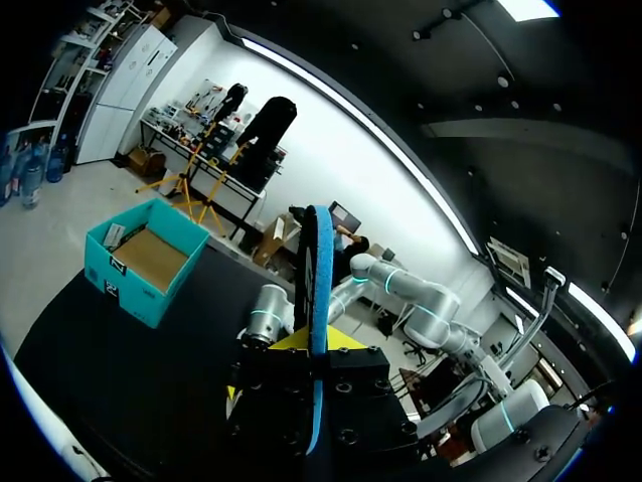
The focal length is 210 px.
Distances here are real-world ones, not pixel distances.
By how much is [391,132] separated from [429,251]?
242.8 centimetres

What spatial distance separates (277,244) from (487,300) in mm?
5708

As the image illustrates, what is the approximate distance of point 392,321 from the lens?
3.983 meters

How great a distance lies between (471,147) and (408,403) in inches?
140.69

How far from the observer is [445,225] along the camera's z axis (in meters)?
3.744

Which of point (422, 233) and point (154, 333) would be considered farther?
point (422, 233)

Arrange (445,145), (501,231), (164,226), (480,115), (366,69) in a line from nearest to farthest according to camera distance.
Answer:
(164,226), (480,115), (366,69), (445,145), (501,231)

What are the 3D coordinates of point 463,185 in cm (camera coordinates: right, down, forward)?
(251.6, -99.2, 306.1)

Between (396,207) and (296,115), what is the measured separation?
228.2 cm

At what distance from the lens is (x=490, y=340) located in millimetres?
4261

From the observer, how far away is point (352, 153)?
3.044 m

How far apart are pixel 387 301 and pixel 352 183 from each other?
100.50 inches

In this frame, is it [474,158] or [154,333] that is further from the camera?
[474,158]

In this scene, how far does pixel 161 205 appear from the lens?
653mm

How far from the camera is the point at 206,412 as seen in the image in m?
0.325

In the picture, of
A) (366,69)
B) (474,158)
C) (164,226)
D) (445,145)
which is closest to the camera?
(164,226)

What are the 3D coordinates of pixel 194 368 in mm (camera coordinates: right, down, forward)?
(-331, 333, 410)

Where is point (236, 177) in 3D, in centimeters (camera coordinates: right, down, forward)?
(-108.1, -82.3, 251.1)

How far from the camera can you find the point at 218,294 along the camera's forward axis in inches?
28.80

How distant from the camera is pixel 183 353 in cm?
42.2

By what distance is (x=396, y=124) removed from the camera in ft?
8.577

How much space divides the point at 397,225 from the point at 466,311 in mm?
3021

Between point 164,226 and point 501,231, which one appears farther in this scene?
point 501,231
